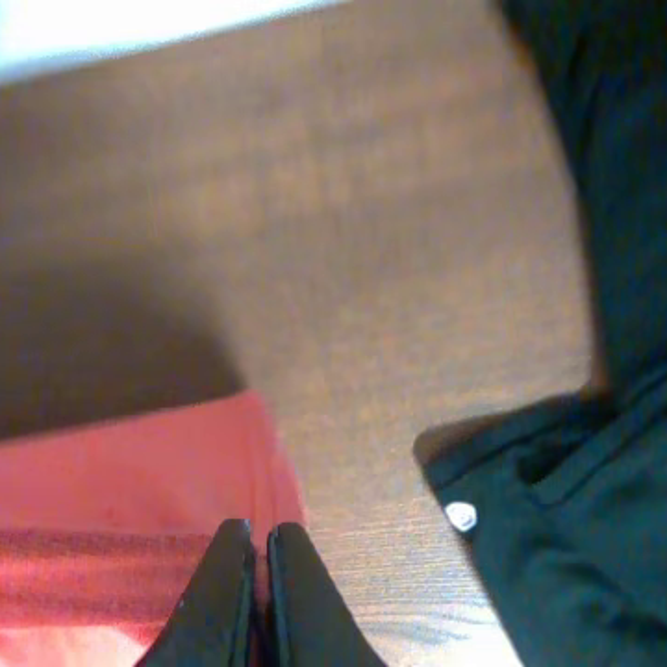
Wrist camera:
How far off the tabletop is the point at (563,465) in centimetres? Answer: approx. 1.9 centimetres
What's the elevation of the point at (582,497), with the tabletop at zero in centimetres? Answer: approx. 1.9 centimetres
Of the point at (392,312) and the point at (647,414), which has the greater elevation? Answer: the point at (647,414)
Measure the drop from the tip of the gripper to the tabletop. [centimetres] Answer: approx. 28.3 centimetres
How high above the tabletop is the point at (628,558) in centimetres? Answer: approx. 1.5 centimetres
